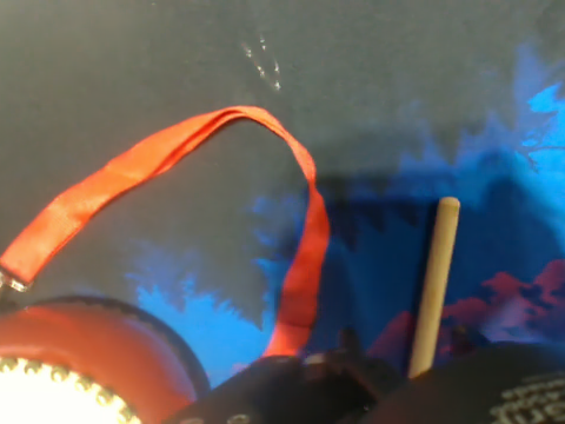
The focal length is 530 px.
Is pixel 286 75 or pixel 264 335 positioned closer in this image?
pixel 286 75

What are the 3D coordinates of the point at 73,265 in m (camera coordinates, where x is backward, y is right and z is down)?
(-0.383, -0.146, 0.037)

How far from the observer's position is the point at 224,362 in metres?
0.396

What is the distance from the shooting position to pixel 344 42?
354 mm

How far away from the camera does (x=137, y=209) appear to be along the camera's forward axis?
14.78 inches

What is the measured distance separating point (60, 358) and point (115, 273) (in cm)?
9.4

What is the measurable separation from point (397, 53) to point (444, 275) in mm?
158

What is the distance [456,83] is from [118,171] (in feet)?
0.776

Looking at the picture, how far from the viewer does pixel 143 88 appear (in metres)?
0.359

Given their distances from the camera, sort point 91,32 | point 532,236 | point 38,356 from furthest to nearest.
point 532,236 > point 91,32 > point 38,356

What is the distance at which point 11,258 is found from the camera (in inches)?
14.91

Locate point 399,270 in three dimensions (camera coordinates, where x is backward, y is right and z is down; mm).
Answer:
(-382, 85, 42)

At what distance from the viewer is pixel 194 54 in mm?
355

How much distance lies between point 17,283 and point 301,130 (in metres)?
0.224

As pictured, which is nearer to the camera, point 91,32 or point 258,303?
point 91,32

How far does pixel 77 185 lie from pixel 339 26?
20.6cm

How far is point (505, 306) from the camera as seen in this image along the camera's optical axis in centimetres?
38.6

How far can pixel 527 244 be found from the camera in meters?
0.378

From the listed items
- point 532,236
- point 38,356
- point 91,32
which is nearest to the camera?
point 38,356

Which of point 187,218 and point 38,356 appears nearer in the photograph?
point 38,356

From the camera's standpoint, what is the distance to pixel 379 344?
1.285 ft

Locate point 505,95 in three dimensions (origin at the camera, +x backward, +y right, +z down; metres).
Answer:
(-0.360, 0.154, -0.080)

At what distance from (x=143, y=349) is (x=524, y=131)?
0.294 m
